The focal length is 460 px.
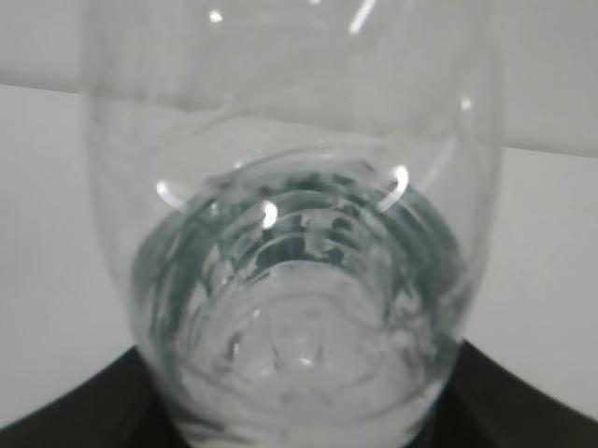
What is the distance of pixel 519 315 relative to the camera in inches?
11.40

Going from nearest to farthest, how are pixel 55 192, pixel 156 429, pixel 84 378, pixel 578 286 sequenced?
pixel 156 429, pixel 84 378, pixel 578 286, pixel 55 192

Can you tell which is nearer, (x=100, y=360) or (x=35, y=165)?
(x=100, y=360)

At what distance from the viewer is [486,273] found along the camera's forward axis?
0.32 metres

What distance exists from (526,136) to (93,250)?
423 mm

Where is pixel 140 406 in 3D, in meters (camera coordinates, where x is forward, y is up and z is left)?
(0.069, -0.030, 0.024)

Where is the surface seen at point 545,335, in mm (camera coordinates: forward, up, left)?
(277, -77, -146)

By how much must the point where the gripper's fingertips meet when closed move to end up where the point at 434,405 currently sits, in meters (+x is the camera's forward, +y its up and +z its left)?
(-0.039, -0.010, -0.025)

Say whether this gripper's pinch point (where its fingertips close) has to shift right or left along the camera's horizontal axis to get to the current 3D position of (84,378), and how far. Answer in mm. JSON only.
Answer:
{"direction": "left", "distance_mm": 113}

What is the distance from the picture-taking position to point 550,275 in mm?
321

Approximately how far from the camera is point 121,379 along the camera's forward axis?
0.251 feet

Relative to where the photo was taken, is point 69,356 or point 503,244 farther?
point 503,244

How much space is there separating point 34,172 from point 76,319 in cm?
19.3

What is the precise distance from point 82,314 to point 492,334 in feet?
0.81

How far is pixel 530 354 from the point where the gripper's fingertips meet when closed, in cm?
20.5

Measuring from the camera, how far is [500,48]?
0.43 m

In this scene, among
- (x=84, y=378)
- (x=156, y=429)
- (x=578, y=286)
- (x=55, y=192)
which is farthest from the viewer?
(x=55, y=192)

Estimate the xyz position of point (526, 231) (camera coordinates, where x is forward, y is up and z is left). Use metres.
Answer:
(0.362, -0.020, -0.176)

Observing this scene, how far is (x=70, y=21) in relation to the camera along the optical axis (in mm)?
497

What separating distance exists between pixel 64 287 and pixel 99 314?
3.7 cm

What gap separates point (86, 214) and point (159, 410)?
0.32 meters

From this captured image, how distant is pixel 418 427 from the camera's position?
0.303 feet

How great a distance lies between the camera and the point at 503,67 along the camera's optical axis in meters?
0.44

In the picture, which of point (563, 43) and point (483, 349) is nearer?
point (483, 349)

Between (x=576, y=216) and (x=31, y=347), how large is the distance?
1.323 ft

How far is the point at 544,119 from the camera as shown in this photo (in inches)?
18.24

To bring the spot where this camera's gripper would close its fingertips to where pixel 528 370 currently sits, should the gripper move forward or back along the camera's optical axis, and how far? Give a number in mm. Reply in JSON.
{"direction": "forward", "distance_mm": 135}
